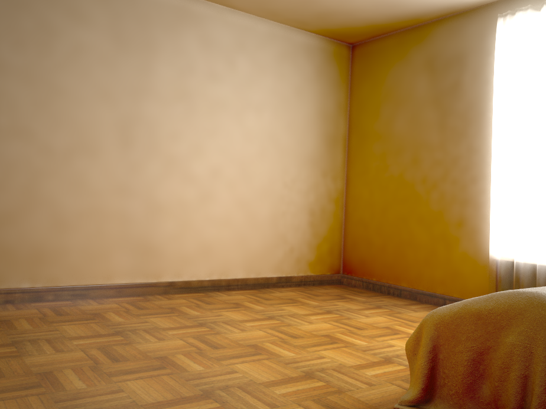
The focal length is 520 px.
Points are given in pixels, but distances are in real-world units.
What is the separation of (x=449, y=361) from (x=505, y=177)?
7.22 feet

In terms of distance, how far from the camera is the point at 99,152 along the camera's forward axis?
390 cm

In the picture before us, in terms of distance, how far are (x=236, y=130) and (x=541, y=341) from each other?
328 cm

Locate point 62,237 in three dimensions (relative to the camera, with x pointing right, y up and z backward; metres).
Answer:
(-1.50, -0.23, -3.79)

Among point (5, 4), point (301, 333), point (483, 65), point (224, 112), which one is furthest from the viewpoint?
point (224, 112)

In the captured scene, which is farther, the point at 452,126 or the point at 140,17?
the point at 452,126

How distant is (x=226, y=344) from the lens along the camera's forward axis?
2.87 metres

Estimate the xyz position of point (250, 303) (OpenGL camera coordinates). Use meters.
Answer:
(-0.17, -0.75, -4.05)

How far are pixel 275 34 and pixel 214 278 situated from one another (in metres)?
2.29

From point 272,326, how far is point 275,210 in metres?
1.67

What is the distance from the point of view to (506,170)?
150 inches

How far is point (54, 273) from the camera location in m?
3.77

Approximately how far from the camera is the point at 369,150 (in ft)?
16.7

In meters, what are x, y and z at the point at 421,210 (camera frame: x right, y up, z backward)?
(1.29, -0.05, -4.56)

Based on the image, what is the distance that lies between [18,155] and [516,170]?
354 cm

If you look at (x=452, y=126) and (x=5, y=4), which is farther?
(x=452, y=126)

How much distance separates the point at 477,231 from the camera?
4.11 m

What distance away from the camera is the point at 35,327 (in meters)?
3.01

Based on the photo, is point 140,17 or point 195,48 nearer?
point 140,17

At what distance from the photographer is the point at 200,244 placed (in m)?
4.42

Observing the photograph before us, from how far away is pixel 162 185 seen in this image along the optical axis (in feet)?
13.8

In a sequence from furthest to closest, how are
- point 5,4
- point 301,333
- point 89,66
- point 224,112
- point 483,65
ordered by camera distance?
point 224,112
point 483,65
point 89,66
point 5,4
point 301,333

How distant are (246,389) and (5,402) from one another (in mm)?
889
